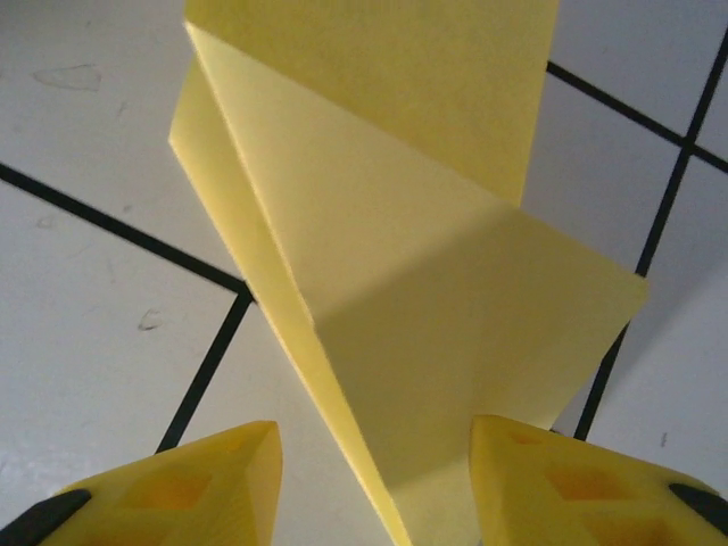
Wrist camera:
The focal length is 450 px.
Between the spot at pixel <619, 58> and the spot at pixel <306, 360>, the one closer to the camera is the spot at pixel <306, 360>.
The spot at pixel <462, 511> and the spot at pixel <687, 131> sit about 13 centimetres from each other.
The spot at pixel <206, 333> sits 11 centimetres from the camera.
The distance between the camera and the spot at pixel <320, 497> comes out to 11 centimetres.
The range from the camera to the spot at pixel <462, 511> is 11 centimetres.
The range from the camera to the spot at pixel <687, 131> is 14 centimetres.
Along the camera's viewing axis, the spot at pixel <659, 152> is 14 centimetres out.
